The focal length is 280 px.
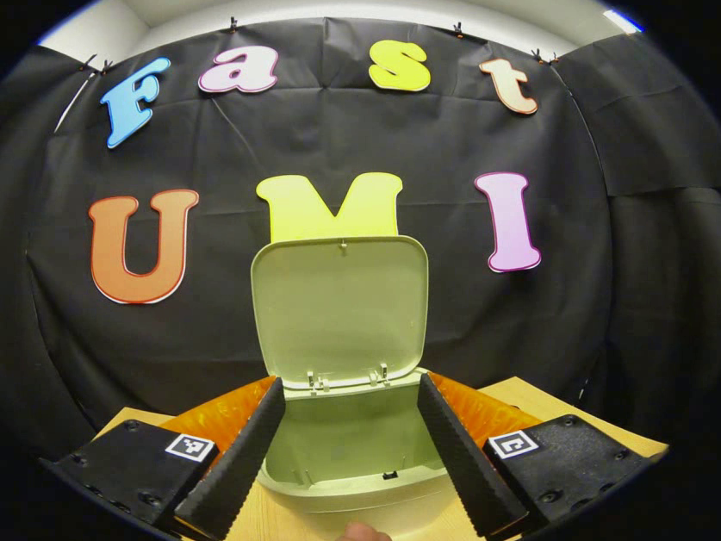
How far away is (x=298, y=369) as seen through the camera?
26.6cm

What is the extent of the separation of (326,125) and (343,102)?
0.09 meters

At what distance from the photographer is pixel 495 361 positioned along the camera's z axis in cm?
63.1

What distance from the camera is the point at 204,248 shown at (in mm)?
495

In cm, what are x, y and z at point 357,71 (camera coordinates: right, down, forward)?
(-0.8, -60.3, 55.4)

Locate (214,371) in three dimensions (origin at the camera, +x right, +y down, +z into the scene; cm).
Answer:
(-30.9, 24.5, 49.2)

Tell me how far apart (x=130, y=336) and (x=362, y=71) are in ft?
3.03

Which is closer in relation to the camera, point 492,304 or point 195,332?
point 195,332

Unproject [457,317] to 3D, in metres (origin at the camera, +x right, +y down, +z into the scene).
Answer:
(0.222, 0.122, 0.594)

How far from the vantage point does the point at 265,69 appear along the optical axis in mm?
507

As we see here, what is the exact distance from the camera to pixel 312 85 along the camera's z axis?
546mm

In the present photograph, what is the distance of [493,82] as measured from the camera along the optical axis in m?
0.61

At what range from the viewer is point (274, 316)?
250 mm

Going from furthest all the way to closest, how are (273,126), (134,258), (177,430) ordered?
1. (273,126)
2. (134,258)
3. (177,430)

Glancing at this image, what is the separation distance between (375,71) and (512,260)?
2.209ft

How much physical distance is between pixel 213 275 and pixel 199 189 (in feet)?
0.69

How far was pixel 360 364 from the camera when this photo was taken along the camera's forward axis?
0.28 metres

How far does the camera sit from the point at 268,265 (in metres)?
0.24

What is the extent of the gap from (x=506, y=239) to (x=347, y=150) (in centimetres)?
44.5

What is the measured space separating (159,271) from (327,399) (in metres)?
0.45

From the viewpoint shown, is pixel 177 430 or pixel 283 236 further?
pixel 283 236

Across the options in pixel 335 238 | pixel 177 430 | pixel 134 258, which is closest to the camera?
pixel 177 430

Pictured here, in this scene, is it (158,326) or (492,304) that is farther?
(492,304)
